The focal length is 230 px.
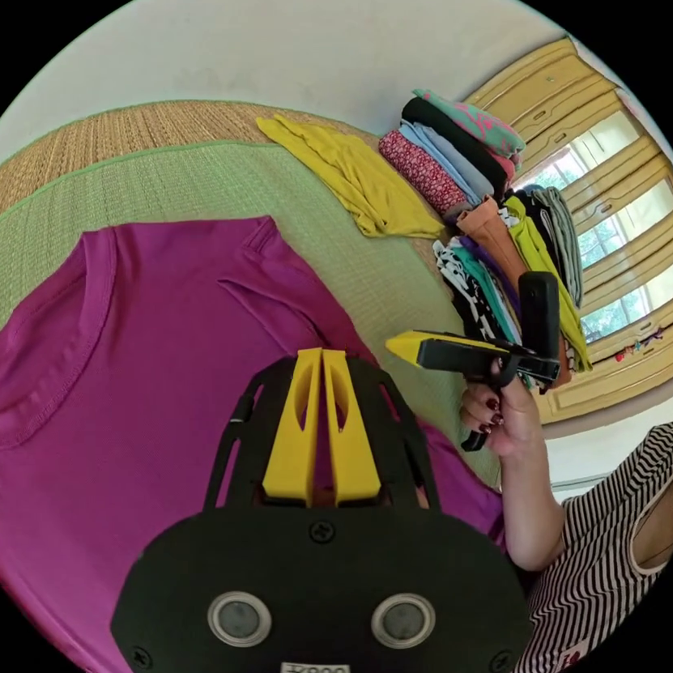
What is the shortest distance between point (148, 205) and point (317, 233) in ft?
0.673

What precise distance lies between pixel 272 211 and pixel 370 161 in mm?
373

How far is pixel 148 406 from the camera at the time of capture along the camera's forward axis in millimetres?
107

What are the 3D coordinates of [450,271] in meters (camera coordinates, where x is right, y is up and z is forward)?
(0.234, 0.136, 0.428)

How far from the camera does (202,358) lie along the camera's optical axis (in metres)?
0.138

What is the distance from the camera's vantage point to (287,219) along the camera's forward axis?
0.854 ft

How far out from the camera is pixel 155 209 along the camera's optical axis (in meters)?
0.174

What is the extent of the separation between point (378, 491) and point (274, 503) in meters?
0.032

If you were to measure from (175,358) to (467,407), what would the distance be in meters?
0.268

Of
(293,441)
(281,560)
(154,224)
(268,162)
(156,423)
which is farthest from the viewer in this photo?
(268,162)

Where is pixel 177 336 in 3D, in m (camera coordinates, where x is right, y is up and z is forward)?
(-0.110, 0.002, 0.135)

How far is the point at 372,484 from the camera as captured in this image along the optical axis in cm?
5.9

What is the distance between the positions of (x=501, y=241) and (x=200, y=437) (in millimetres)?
502

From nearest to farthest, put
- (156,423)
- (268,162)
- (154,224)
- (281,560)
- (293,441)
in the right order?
(281,560), (293,441), (156,423), (154,224), (268,162)

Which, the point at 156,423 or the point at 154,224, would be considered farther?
the point at 154,224

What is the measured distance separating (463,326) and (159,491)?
19.36 inches

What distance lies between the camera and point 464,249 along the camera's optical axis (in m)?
0.424

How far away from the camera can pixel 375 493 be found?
57mm

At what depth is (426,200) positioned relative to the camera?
0.647m

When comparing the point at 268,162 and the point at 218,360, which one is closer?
the point at 218,360

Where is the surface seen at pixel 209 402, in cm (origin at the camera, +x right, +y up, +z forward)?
(-8.3, -4.1, 13.0)

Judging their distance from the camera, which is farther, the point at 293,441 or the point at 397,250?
the point at 397,250

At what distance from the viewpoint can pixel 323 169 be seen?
341 millimetres
